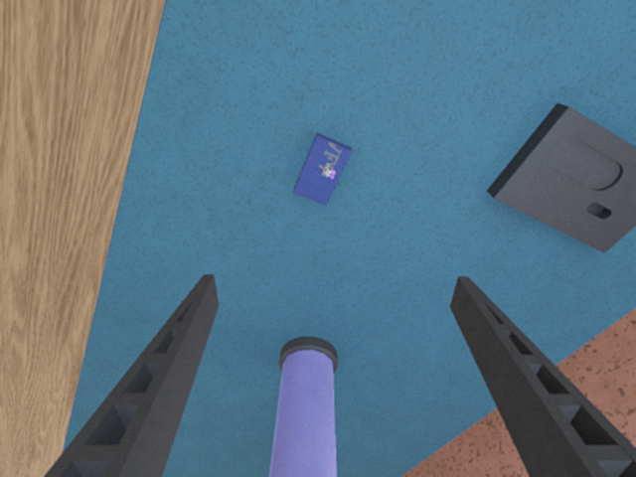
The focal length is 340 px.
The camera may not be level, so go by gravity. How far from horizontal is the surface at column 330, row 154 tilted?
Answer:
0°.
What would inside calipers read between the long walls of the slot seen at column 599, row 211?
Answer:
1.2 cm.
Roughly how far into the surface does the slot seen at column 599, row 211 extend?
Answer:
1.3 cm.
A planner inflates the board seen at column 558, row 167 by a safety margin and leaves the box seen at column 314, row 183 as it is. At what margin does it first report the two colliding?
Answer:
16.1 cm.
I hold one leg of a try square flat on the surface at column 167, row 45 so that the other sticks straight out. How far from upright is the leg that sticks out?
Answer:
0°.
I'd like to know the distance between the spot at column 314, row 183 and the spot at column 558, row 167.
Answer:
25.2 cm.
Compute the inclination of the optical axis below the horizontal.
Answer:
58°.
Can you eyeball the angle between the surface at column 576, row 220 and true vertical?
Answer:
90°.
